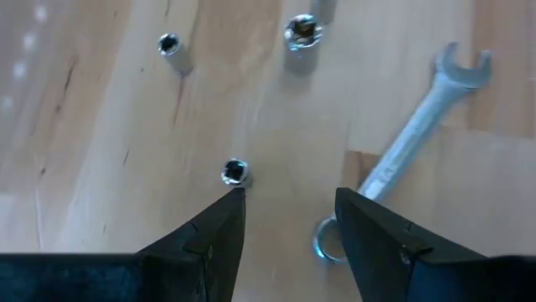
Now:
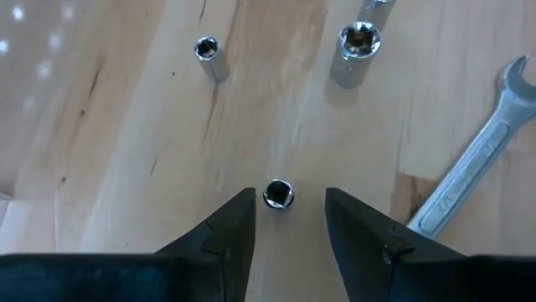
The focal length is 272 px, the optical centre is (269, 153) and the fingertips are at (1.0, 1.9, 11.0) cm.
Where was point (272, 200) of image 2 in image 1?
[229, 177]
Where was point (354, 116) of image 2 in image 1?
[308, 101]
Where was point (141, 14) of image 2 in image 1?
[111, 13]
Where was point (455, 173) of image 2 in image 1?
[395, 148]
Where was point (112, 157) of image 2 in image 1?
[88, 149]
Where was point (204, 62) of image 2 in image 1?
[168, 57]
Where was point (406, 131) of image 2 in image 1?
[354, 113]
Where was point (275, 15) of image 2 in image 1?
[235, 12]
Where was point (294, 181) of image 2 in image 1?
[252, 161]
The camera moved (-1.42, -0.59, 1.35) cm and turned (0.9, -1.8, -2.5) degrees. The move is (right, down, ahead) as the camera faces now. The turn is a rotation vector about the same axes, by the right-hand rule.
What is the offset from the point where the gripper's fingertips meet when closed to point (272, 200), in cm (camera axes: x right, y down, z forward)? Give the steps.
Match in image 1: (229, 177)
Lens distortion: small
Corrected for the turn = (229, 177) rotated by (-0.9, 1.8, 2.5) degrees = (237, 180)
Shift in x = 237 - 272 = -35 px
Pixels from centre = 237 - 269 = -32 px
Depth = (focal length × move right - pixels from centre × move ahead) / shift = (272 × (-1.42) - (-32) × 1.35) / (-35) = (-386.24 - (-43.2)) / (-35) = -343.04 / (-35) = 9.8 cm
Right of the camera = (x - centre x) × depth / focal length = (272 - 269) × 9.8 / 272 = 0.1 cm
Down from the camera = (y - centre y) × depth / focal length = (200 - 153) × 9.8 / 272 = 1.7 cm
Offset = (right, down, depth) - fingertips = (0.1, 1.7, 9.8) - (1.0, 1.9, 11.0) = (-0.9, -0.2, -1.2) cm
Would closing now pinch that exact spot? yes
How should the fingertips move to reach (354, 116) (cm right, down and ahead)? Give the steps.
Match in image 1: (308, 101)
Lens distortion: small
Corrected for the turn = (308, 101) rotated by (-0.9, 1.8, 2.5) degrees = (319, 107)
Shift in x = 319 - 354 = -35 px
Pixels from centre = 319 - 269 = 50 px
Depth = (focal length × move right - pixels from centre × move ahead) / shift = (272 × (-1.42) - 50 × 1.35) / (-35) = (-386.24 - 67.5) / (-35) = -453.74 / (-35) = 13.0 cm
Right of the camera = (x - centre x) × depth / focal length = (354 - 269) × 13.0 / 272 = 4.1 cm
Down from the camera = (y - centre y) × depth / focal length = (116 - 153) × 13.0 / 272 = -1.8 cm
Offset = (right, down, depth) - fingertips = (4.1, -1.8, 13.0) - (1.0, 1.9, 11.0) = (3.1, -3.7, 2.0) cm
Would closing now pinch that exact spot? no
